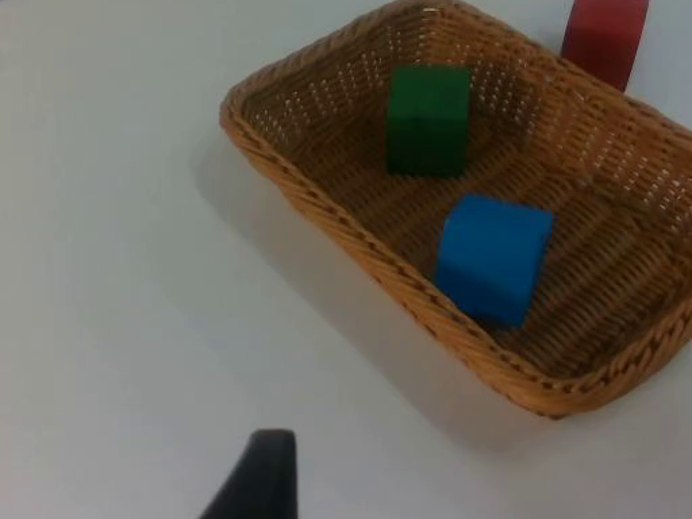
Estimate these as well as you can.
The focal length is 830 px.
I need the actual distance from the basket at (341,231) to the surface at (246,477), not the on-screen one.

roughly 34.6 centimetres

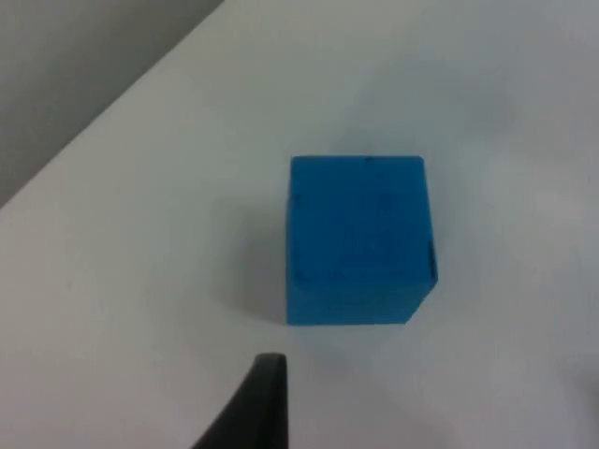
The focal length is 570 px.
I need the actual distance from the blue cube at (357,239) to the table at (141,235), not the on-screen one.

roughly 10.6 centimetres

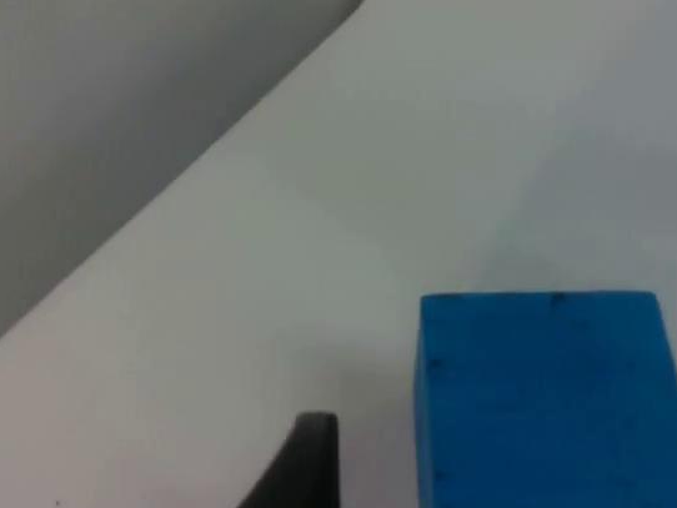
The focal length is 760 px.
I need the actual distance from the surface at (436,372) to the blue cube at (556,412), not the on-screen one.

roughly 2.4 centimetres

